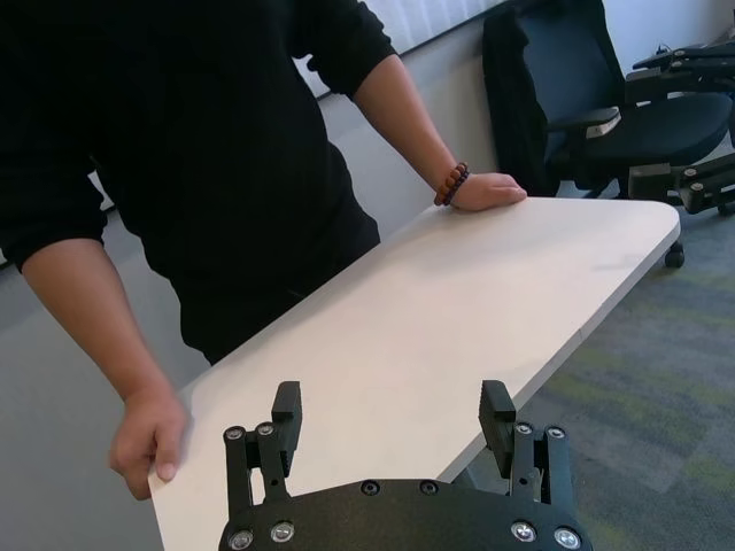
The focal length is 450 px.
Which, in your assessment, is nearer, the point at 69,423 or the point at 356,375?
the point at 356,375

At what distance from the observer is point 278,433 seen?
0.530 ft

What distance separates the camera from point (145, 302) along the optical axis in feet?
3.892

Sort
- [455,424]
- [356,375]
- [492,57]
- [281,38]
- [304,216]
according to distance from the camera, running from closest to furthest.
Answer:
1. [455,424]
2. [356,375]
3. [281,38]
4. [304,216]
5. [492,57]

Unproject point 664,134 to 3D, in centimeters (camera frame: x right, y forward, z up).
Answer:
(99.2, 146.6, 47.7)

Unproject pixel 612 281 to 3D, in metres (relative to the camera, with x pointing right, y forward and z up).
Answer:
(0.236, 0.422, -0.002)

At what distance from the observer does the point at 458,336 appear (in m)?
0.453

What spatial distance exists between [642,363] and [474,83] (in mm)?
1119

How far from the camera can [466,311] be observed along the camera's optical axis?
1.586 ft

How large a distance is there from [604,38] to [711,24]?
4.797 feet

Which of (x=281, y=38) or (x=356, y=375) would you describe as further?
(x=281, y=38)

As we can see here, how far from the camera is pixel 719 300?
4.445 ft

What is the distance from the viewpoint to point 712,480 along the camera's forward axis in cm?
96.2

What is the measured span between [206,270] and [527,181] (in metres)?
1.401

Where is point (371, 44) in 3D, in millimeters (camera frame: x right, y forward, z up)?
(13, 646, 340)

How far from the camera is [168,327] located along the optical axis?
122.9 centimetres

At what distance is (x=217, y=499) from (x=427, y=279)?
340 millimetres

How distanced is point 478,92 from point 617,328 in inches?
38.51

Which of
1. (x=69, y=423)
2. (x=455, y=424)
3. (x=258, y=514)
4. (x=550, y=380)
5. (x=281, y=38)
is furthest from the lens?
(x=550, y=380)

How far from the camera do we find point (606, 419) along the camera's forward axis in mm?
1184

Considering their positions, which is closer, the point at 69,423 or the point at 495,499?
the point at 495,499

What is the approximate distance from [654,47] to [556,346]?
107.04 inches

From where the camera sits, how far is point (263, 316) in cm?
73.9
